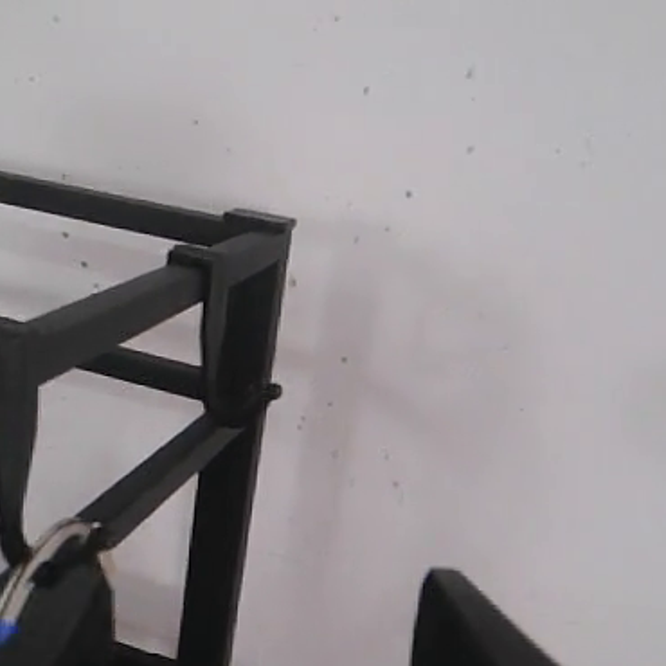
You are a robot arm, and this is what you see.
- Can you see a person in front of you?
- No, there is no person in view.
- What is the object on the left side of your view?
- It is a black frame made of bars, with an upright post and several rails joined to it.
- Say whether the point at (13, 458) is less than 10 centimetres from the pincer tips.
- Yes.
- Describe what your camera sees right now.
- A black frame of bars and an upright post stands on the left in front of a pale wall dotted with small dark specks. A pale curved piece with a bit of blue shows at the lower left, and a dark shape pokes up from the bottom edge right of centre. The rest of the view is mostly bare wall.
